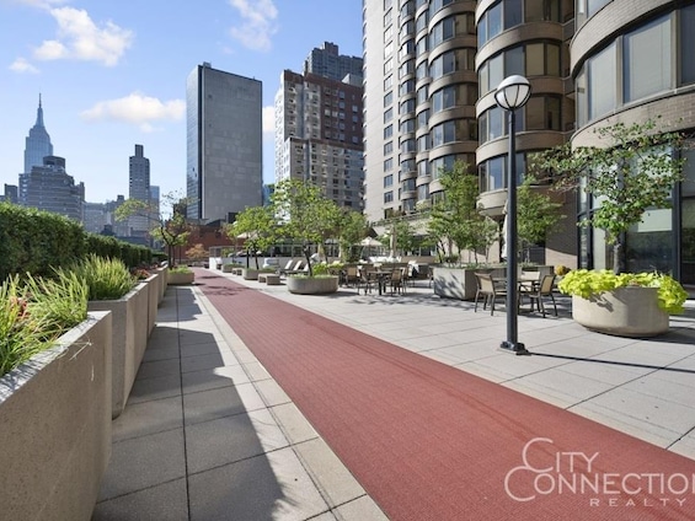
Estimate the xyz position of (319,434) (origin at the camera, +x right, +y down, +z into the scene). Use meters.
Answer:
(-0.27, 1.69, 3.71)

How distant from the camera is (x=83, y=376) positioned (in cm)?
234

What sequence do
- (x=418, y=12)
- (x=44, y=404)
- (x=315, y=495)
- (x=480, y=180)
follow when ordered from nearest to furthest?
(x=44, y=404), (x=315, y=495), (x=480, y=180), (x=418, y=12)

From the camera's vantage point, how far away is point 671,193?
1022 cm

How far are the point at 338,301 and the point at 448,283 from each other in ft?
13.2

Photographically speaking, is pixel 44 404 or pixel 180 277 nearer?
pixel 44 404

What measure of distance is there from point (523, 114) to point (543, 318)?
62.9 feet

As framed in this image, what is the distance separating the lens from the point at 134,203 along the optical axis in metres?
27.9

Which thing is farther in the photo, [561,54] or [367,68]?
[367,68]

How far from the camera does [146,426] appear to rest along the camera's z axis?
153 inches

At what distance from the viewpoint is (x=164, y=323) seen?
9702 mm

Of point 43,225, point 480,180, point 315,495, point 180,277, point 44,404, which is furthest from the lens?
point 480,180

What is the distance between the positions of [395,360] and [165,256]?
41745mm

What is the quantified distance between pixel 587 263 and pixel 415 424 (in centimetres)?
1258

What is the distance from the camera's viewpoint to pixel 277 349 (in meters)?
6.99

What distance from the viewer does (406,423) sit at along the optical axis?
3.87 meters

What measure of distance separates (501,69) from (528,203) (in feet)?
35.5

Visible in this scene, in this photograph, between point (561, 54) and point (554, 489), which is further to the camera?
point (561, 54)

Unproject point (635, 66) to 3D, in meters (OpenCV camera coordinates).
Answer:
(8.94, -6.01, 11.75)

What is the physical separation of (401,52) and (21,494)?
214 ft

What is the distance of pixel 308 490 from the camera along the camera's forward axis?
2865 mm

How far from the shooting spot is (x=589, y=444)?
343 cm

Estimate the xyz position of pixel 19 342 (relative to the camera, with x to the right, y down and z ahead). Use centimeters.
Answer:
(-170, 42, 201)
